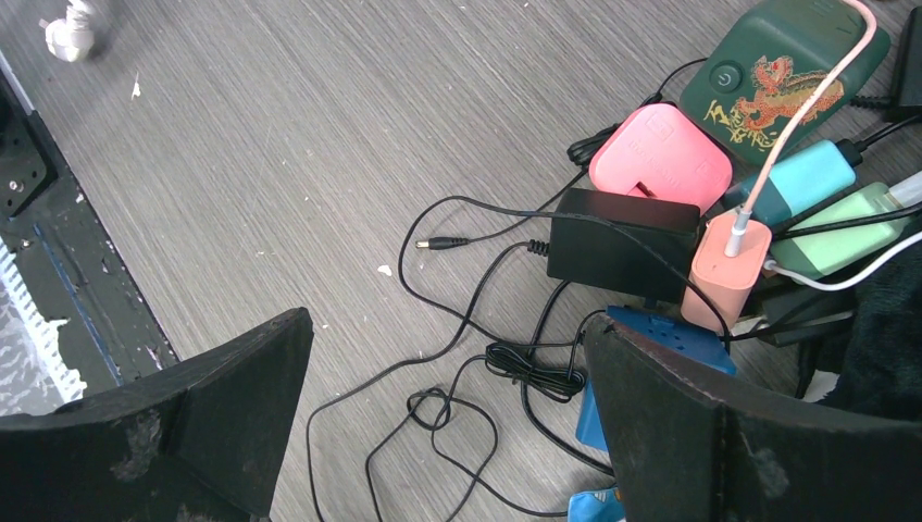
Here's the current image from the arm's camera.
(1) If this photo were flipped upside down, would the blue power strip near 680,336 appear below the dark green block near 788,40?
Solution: no
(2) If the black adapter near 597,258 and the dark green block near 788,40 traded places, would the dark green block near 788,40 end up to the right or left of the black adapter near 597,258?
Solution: left
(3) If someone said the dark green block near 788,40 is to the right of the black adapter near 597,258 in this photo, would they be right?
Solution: yes
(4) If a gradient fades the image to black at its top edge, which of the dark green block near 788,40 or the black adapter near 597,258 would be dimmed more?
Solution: the dark green block
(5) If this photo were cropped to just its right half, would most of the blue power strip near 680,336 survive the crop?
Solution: yes
